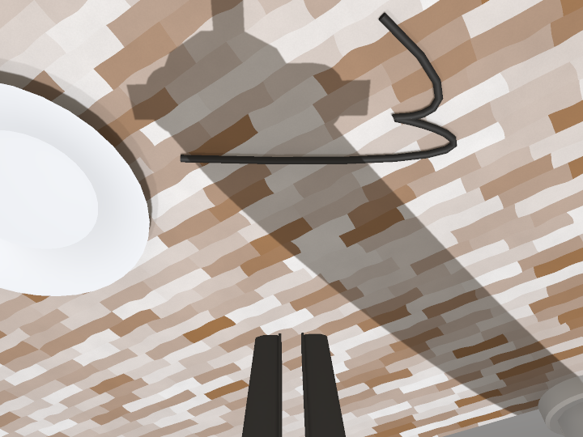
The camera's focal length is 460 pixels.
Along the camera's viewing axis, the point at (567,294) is 0.38 meters out.
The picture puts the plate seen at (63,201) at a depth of 0.31 meters.
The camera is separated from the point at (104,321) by 0.40 meters.
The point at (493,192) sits 0.32 meters from the camera.
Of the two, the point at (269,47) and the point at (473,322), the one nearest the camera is the point at (269,47).
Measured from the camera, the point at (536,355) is 0.43 meters away.
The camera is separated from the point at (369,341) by 0.42 meters.
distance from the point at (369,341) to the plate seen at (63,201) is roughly 0.28 meters
